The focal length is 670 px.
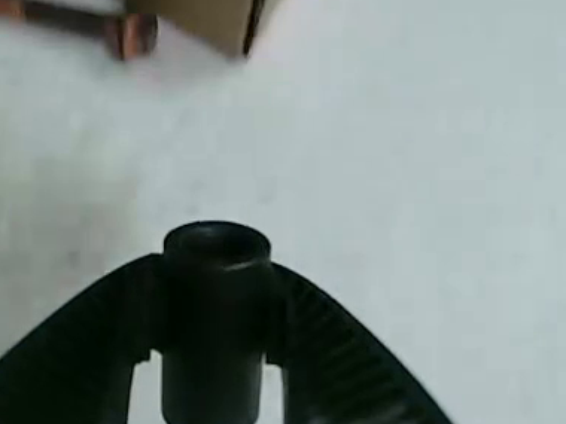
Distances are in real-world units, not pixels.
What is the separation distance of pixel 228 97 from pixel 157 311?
0.13 m

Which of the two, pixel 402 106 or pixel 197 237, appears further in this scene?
pixel 402 106

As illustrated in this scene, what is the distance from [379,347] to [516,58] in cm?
19.1

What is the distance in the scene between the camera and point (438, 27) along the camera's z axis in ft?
0.86

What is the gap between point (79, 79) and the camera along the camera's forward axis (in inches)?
9.20

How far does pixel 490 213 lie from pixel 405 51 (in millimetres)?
69

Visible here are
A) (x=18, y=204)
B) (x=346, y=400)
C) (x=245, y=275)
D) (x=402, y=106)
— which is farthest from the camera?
(x=402, y=106)

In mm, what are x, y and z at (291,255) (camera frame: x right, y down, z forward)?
(3, 14, 225)

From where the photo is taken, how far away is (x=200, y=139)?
234mm

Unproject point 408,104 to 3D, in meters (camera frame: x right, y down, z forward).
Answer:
(0.047, -0.040, 0.251)

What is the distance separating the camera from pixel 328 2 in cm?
26.0

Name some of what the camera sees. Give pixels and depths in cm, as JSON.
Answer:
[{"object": "black sleeve", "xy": [213, 377], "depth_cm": 13.1}]

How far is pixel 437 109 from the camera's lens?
0.827 feet

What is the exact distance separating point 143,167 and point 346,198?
71 millimetres

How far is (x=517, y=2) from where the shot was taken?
0.27m

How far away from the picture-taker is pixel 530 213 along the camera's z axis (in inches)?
9.61

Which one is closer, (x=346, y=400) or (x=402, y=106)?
(x=346, y=400)

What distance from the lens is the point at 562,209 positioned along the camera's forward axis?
246 millimetres
